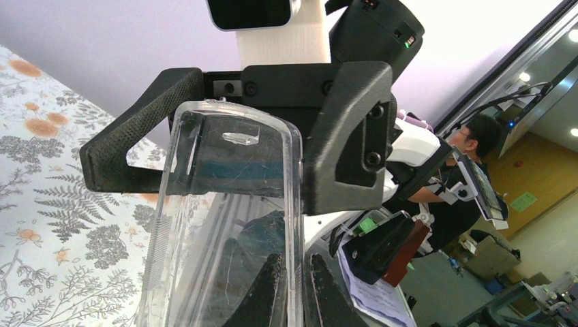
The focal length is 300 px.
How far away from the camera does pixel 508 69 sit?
713mm

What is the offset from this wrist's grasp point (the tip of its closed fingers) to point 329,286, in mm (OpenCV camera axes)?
(7, -5, -26)

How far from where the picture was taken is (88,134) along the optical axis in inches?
20.91

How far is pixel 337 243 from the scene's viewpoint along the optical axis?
2.601ft

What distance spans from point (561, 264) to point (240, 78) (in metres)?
5.526

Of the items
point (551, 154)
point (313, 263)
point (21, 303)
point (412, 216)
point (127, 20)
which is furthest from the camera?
point (551, 154)

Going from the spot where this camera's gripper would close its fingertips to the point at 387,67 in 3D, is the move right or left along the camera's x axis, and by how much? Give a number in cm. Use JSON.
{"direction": "right", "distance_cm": 3.9}

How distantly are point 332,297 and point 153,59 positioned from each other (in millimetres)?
684

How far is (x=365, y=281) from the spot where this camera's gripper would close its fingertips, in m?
0.760

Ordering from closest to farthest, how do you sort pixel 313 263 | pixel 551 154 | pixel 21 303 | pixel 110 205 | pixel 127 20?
pixel 313 263 → pixel 21 303 → pixel 110 205 → pixel 127 20 → pixel 551 154

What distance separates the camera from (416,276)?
346.8 centimetres

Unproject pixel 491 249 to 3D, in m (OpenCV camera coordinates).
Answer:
(3.165, 1.366, 4.584)

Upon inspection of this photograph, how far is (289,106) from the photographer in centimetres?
14.8

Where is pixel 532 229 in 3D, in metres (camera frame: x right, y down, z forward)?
(3.510, 0.974, 4.223)

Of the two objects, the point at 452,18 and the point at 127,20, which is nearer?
the point at 127,20

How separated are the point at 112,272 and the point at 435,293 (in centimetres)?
390.1

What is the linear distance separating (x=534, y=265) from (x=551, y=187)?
117.3cm

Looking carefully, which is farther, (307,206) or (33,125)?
(33,125)

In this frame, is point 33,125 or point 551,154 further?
point 551,154

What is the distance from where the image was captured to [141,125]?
0.355 feet

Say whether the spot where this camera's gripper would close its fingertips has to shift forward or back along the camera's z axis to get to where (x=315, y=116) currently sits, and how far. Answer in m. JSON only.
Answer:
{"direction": "forward", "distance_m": 0.053}

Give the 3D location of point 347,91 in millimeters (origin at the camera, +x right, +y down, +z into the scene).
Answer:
(21, -26, 109)

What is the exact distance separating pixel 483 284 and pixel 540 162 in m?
2.182

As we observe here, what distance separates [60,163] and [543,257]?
553.8 cm

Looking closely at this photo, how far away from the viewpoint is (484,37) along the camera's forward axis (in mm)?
692

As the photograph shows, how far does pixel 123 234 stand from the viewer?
42.5 centimetres

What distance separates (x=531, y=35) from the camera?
695mm
